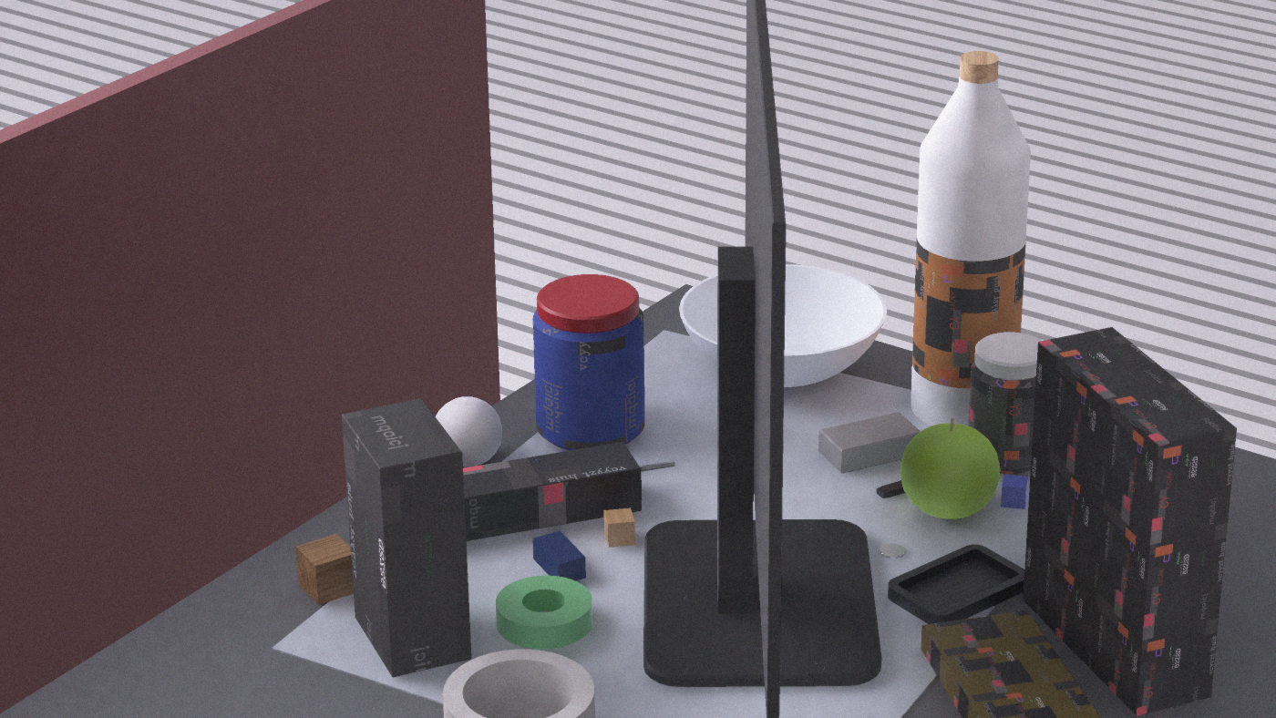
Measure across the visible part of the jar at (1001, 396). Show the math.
Real size: about 9.8 cm
Edges: (997, 455), (1007, 333)
Size in pixels = sqrt((1007 - 997)^2 + (455 - 333)^2) = 122 px
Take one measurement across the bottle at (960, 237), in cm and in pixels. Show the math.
Real size: about 8.6 cm
Edges: (917, 236), (1025, 240)
Size in pixels = sqrt((1025 - 917)^2 + (240 - 236)^2) = 108 px
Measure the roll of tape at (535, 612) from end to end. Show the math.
Real size: about 7.0 cm
Edges: (496, 612), (591, 612)
Size in pixels = 591 - 496 = 95 px
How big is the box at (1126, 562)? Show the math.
Real size: about 24.4 cm
Edges: (1119, 697), (1139, 348)
Size in pixels = sqrt((1139 - 1119)^2 + (697 - 348)^2) = 350 px
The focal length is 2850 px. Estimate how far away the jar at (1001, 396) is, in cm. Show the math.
Depth = focal length * real size / size in pixels = 2850 * 9.8 / 122 = 228.9 cm
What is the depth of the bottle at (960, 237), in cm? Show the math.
Depth = focal length * real size / size in pixels = 2850 * 8.6 / 108 = 226.9 cm
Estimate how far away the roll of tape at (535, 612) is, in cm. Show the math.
Depth = focal length * real size / size in pixels = 2850 * 7.0 / 95 = 210.0 cm
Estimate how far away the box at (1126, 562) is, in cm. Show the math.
Depth = focal length * real size / size in pixels = 2850 * 24.4 / 350 = 198.7 cm
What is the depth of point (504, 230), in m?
4.538
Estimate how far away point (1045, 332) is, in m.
4.194
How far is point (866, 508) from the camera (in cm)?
223.7
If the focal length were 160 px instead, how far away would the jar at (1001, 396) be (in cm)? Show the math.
Depth = focal length * real size / size in pixels = 160 * 9.8 / 122 = 12.9 cm
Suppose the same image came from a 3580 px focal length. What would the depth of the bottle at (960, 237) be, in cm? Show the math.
Depth = focal length * real size / size in pixels = 3580 * 8.6 / 108 = 285.1 cm
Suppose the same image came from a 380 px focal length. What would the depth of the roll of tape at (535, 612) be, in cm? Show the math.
Depth = focal length * real size / size in pixels = 380 * 7.0 / 95 = 28.0 cm
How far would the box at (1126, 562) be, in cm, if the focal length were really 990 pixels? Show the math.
Depth = focal length * real size / size in pixels = 990 * 24.4 / 350 = 69.0 cm
